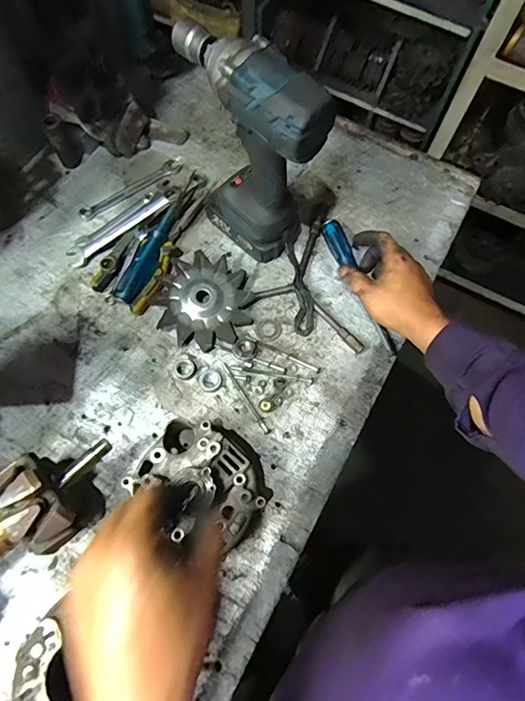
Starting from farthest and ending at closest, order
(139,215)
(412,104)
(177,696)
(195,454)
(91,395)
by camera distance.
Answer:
(412,104) → (139,215) → (91,395) → (195,454) → (177,696)

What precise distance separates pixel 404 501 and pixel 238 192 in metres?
1.101

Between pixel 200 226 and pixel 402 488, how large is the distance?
104.3 centimetres

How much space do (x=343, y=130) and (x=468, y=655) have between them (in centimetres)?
65.6

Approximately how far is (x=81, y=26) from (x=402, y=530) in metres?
1.358

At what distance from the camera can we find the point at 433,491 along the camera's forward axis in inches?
49.29

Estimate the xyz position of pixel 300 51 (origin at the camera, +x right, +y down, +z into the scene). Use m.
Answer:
(0.118, -0.916, 1.309)

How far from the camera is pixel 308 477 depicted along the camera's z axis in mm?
479

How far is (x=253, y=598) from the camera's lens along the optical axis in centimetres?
43.7

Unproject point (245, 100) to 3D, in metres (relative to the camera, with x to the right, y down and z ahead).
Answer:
(-0.015, -0.218, 0.373)

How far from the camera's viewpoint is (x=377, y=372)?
52.3 centimetres

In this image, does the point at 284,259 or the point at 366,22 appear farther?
the point at 366,22

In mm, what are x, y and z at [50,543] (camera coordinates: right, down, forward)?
(-194, 177, 393)

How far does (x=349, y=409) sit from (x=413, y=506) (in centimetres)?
92.8

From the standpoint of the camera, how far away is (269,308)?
21.55 inches

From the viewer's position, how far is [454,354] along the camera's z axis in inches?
17.42

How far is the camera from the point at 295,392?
1.671 feet

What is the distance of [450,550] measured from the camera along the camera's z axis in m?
1.212

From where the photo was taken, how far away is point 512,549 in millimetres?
1145

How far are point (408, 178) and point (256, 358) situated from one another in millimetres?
359

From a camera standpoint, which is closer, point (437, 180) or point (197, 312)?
point (197, 312)

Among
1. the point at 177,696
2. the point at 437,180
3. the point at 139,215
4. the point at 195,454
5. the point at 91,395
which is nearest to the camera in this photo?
the point at 177,696

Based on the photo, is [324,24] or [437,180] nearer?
[437,180]
